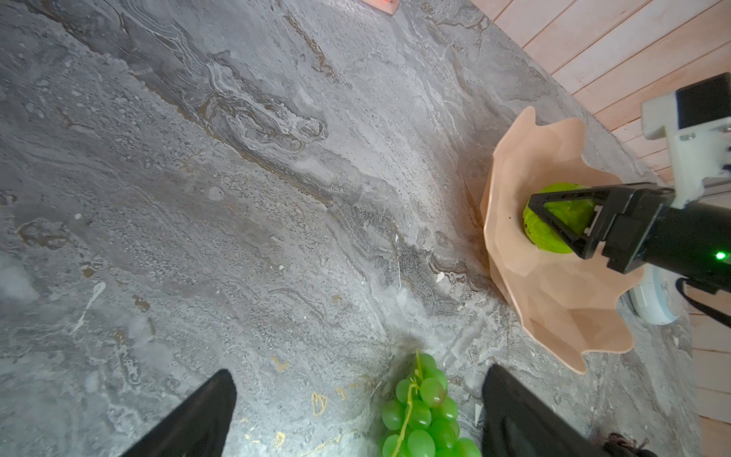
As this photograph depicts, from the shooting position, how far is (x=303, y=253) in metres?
0.208

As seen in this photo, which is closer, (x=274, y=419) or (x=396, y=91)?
(x=274, y=419)

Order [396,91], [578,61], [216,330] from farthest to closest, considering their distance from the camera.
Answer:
[578,61] > [396,91] > [216,330]

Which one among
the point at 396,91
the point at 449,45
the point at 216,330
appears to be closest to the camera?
the point at 216,330

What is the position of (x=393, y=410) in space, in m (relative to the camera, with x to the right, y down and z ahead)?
(0.026, 0.126, 0.195)

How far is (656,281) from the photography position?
1.255ft

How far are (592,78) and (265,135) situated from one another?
0.539 meters

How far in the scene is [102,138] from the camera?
16.7 centimetres

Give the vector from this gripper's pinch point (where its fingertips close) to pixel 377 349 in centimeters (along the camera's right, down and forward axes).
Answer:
(1.6, 4.4, 12.7)

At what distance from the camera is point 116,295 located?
15.7 centimetres

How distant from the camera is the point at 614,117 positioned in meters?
0.476

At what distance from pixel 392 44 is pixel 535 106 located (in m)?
0.249

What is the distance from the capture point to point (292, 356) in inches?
7.60

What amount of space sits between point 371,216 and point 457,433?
17.7 centimetres

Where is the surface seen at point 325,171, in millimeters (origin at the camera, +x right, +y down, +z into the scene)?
(-30, -52, 228)

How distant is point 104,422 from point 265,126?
207 mm

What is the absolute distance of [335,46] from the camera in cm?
25.3

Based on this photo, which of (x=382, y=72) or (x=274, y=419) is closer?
(x=274, y=419)

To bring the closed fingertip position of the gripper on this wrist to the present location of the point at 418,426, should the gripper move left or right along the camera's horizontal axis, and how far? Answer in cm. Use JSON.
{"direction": "right", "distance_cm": 4.2}

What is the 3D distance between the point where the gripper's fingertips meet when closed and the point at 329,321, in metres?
0.117

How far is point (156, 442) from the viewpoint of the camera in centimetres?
6.3

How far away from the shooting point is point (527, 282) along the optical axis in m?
0.302

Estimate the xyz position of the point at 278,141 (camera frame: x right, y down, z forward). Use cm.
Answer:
(-6.7, -7.2, 21.4)

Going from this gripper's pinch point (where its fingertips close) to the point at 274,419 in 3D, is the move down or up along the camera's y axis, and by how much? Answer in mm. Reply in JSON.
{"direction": "down", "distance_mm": 72}

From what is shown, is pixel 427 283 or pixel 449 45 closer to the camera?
pixel 427 283

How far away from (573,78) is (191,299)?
0.613 metres

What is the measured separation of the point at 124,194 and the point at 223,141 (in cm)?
7.1
